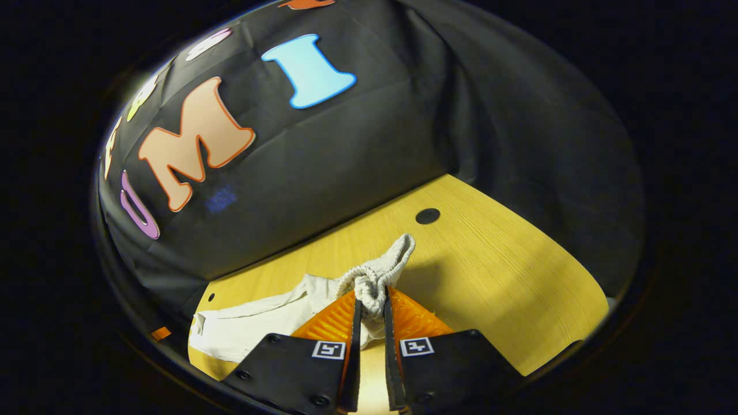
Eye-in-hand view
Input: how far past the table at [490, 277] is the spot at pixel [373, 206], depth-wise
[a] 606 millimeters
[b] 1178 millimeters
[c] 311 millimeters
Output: c
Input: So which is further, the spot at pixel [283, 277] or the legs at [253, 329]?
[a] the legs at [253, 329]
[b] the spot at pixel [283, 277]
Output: b
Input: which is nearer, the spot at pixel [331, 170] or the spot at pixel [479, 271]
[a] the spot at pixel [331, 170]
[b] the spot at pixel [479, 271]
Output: b
